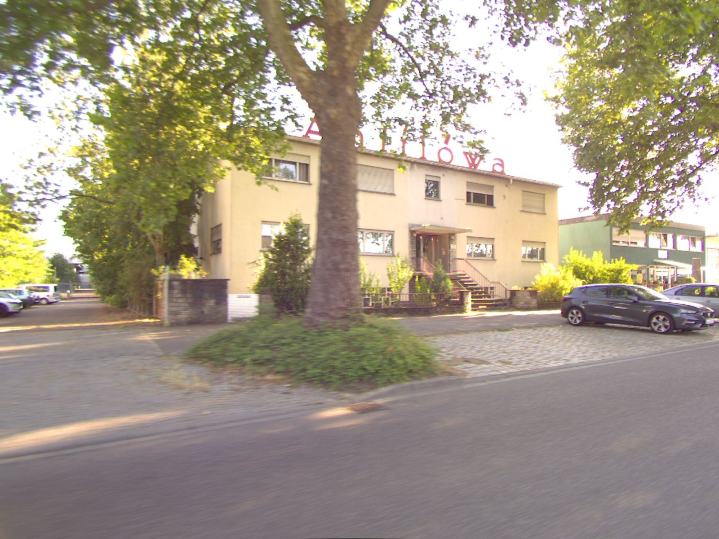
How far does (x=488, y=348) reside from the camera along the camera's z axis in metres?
9.99

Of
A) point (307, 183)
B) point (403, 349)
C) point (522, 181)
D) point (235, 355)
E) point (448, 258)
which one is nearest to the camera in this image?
point (403, 349)

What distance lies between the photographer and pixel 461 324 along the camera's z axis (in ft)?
49.0

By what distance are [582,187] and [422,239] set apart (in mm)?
9403

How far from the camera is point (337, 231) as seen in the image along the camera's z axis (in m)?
7.79

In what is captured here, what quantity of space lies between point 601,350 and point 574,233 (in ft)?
96.9

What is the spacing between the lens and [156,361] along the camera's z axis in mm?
8718

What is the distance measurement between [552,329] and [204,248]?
1739 centimetres

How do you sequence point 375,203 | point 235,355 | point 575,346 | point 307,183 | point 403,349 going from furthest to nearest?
point 375,203 > point 307,183 > point 575,346 > point 235,355 > point 403,349

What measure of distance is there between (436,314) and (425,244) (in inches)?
371

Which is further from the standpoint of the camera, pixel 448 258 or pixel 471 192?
pixel 471 192

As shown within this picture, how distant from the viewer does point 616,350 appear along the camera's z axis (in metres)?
10.1

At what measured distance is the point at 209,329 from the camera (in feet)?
44.7

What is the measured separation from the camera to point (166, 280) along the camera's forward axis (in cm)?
1392

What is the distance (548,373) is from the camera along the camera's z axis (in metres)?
7.76

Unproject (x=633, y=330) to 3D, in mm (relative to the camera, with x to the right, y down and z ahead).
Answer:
(8227, 1779, 13370)

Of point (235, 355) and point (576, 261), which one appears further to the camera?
point (576, 261)

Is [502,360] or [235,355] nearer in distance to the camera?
[235,355]

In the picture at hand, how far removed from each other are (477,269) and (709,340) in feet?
52.6

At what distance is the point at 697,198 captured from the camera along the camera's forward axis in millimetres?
22867

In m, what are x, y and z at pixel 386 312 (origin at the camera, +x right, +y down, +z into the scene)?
(1.08, 1.65, 17.74)

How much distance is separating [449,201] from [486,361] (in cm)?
1892

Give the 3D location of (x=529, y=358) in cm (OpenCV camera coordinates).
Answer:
(352, 177, 919)
